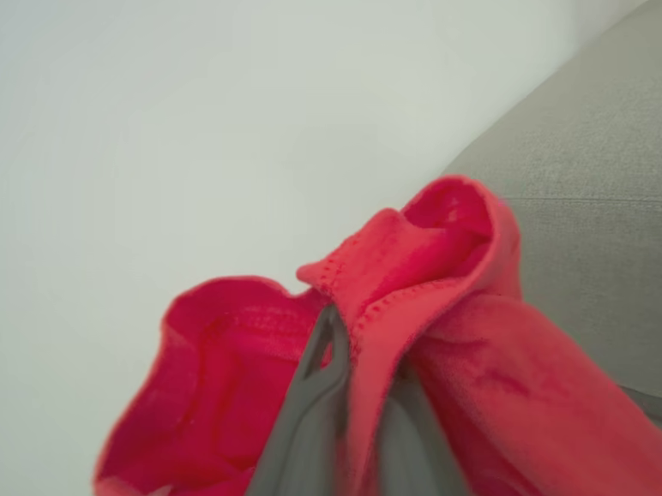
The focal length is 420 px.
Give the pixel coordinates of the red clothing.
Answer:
(430, 303)

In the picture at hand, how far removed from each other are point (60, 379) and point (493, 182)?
464 mm

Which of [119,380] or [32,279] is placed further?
[119,380]

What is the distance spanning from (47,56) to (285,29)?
0.218 metres

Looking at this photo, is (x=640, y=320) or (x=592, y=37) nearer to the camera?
(x=640, y=320)

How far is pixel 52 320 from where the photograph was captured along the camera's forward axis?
0.358m

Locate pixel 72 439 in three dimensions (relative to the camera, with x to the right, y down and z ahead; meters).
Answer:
(-0.230, 0.172, 0.379)

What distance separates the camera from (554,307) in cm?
42.9

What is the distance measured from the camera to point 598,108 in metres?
0.450

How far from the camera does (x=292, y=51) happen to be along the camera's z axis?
0.449 metres

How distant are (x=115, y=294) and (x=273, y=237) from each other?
0.165 m

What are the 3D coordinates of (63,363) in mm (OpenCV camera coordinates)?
(-229, 99, 367)

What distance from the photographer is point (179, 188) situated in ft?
1.328

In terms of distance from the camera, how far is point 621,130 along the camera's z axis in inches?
15.48

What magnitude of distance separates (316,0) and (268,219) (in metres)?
0.242

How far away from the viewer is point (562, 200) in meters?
0.392

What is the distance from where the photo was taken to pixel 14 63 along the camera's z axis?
31.8cm
